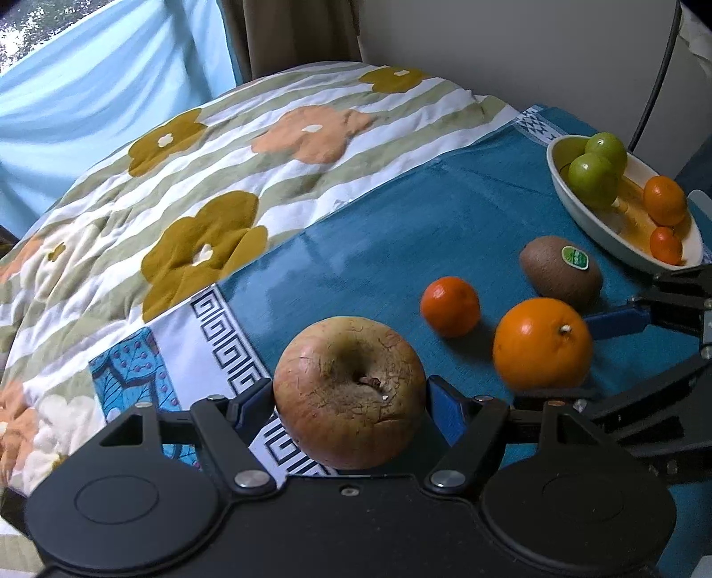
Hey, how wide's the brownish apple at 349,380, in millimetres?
62 mm
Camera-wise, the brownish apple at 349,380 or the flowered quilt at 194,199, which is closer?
the brownish apple
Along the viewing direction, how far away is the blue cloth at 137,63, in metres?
0.801 m
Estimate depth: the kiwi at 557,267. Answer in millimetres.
185 mm
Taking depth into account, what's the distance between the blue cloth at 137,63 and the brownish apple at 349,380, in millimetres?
1430 mm
